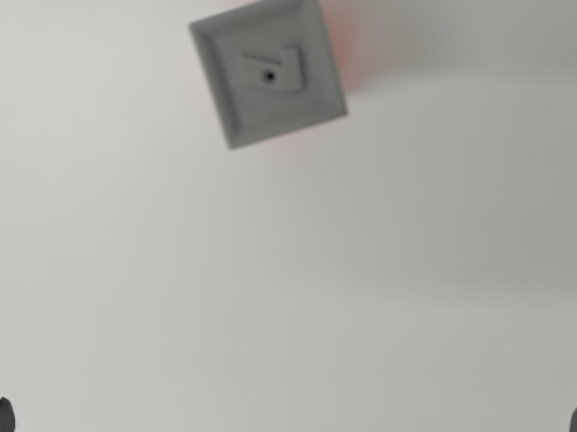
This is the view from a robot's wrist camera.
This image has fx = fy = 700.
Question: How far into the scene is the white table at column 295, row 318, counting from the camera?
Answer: 0.437 m

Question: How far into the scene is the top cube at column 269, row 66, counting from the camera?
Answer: 0.297 m

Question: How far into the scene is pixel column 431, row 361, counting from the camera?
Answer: 0.444 m

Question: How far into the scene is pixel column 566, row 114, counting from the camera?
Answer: 0.400 m

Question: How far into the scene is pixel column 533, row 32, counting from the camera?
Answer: 0.388 m

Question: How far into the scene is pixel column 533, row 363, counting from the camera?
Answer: 0.444 m

